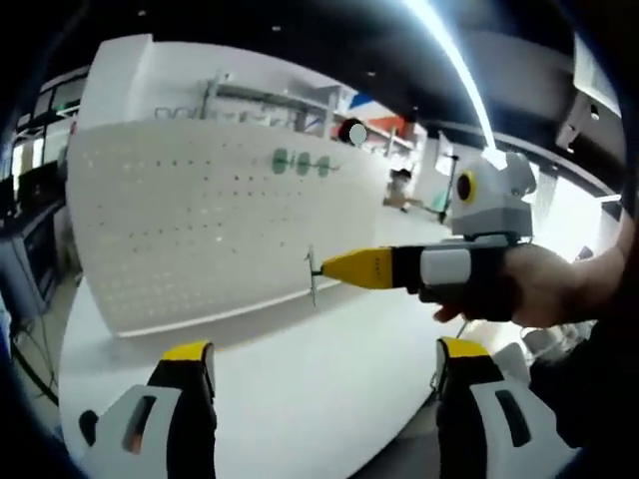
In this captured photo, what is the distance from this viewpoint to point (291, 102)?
7.319 feet

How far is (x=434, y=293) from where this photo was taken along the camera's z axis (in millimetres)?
126

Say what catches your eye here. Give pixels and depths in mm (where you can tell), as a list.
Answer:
- mounting plate (189, 229): 289 mm
- white table (300, 398): 268 mm
- hook assembly (313, 274)

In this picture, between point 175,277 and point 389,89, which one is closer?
point 175,277

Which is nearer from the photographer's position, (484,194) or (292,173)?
(484,194)

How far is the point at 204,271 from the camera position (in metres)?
0.334

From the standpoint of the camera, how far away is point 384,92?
2.993 m

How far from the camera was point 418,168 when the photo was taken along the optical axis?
463.4 centimetres

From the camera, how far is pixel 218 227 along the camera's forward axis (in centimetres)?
32.2

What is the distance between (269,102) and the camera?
2.245 m

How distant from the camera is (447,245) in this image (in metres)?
0.117

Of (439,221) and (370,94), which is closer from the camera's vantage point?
(439,221)

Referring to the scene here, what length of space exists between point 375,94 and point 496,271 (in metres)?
4.172

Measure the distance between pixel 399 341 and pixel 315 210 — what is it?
0.348 meters

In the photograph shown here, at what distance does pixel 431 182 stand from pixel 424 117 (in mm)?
1592

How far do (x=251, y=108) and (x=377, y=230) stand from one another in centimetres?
233.8

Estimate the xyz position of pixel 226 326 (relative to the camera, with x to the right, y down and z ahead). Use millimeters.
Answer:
(-195, 168, 375)

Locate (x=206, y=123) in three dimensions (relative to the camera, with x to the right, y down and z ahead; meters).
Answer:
(-0.170, -0.175, 0.238)
